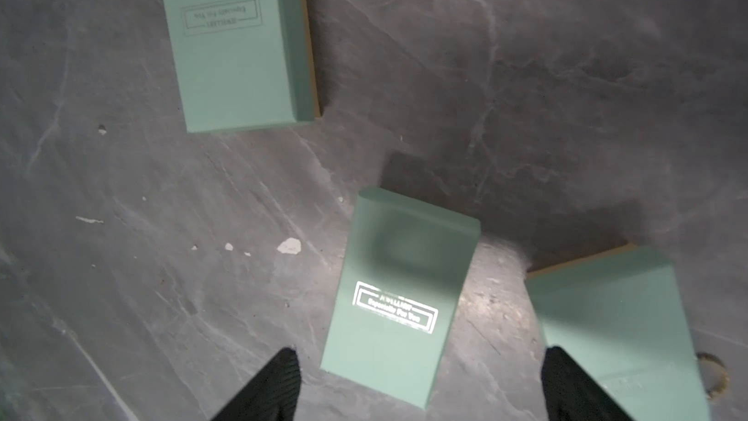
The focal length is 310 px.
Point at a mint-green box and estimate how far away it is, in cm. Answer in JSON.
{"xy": [412, 242], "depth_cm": 12.3}
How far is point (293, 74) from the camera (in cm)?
12.0
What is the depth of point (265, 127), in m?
0.130
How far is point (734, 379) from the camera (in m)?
0.140
